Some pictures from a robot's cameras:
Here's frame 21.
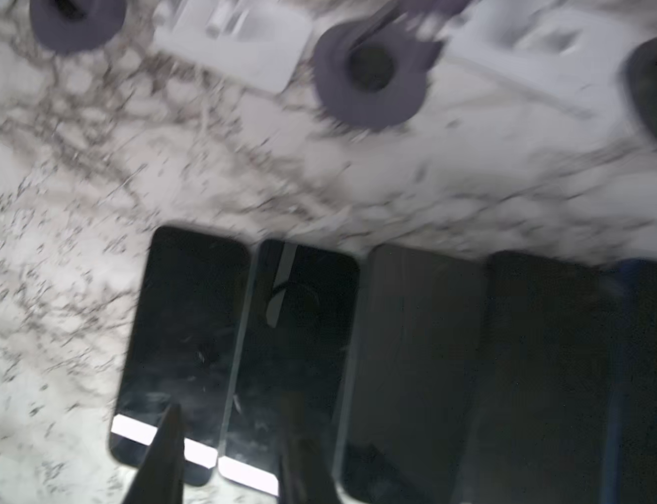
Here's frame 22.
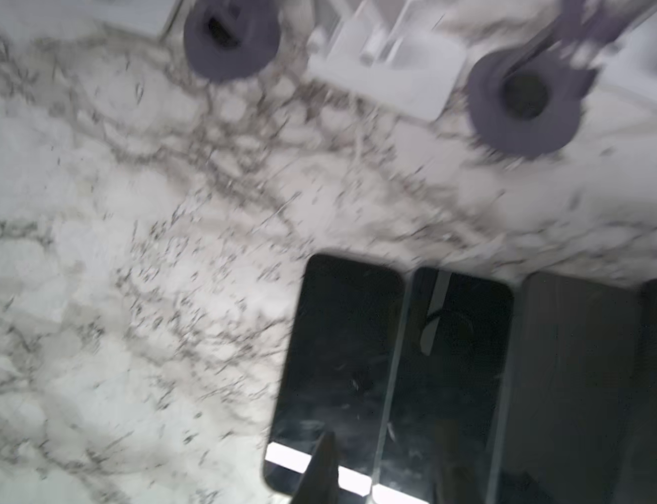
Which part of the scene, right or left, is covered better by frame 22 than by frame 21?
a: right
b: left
b
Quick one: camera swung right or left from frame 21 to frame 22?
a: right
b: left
b
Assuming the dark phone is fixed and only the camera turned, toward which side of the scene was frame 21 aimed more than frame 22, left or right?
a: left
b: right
b
